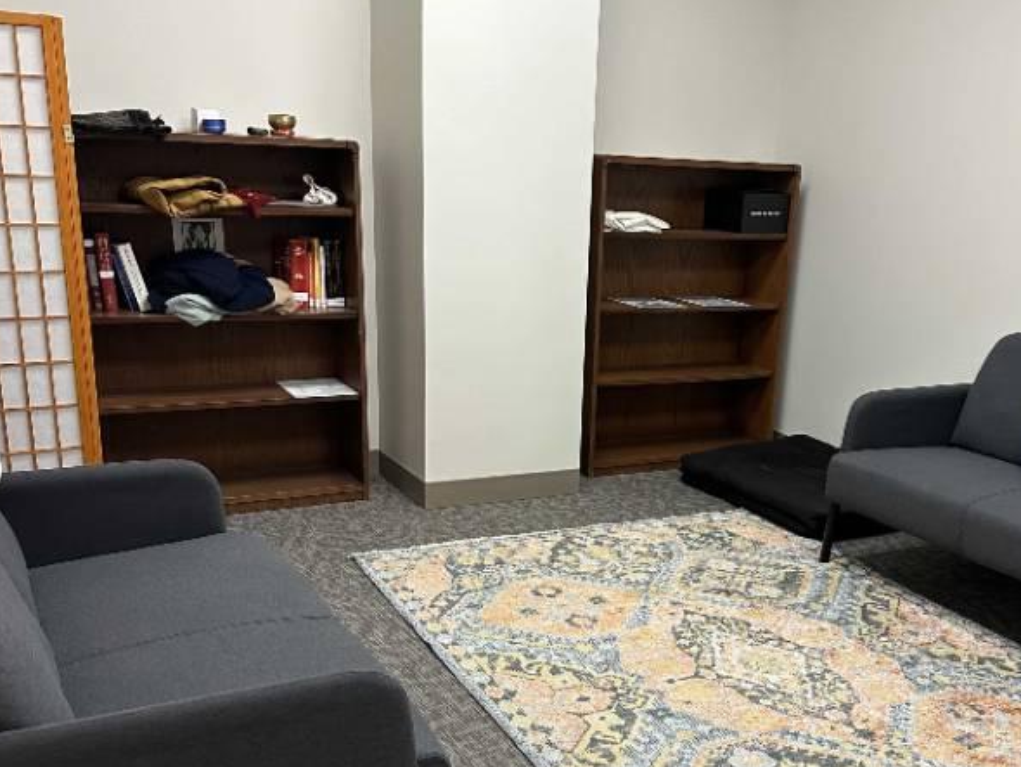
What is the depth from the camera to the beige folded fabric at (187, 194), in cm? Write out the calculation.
Edges: (129, 198), (240, 195)
Actual size across the view ≈ 35.9 cm
Apparent size = √((240 − 129)² + (198 − 195)²) = 111 px
Focal length ≈ 1120 px
Depth = focal length × actual size ÷ apparent size = 1120 × 35.9 ÷ 111 = 362.2 cm
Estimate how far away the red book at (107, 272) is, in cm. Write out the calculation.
Edges: (102, 232), (112, 313)
Actual size across the view ≈ 26.9 cm
Apparent size = √((112 − 102)² + (313 − 232)²) = 82 px
Depth = focal length × actual size ÷ apparent size = 1120 × 26.9 ÷ 82 = 367.4 cm
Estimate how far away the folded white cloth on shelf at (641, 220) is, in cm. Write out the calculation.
Edges: (603, 222), (670, 225)
Actual size across the view ≈ 27.1 cm
Apparent size = √((670 − 603)² + (225 − 222)²) = 67 px
Depth = focal length × actual size ÷ apparent size = 1120 × 27.1 ÷ 67 = 453.0 cm
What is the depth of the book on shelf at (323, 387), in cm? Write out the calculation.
Edges: (282, 390), (355, 389)
Actual size across the view ≈ 27.3 cm
Apparent size = √((355 − 282)² + (390 − 389)²) = 73 px
Depth = focal length × actual size ÷ apparent size = 1120 × 27.3 ÷ 73 = 418.8 cm
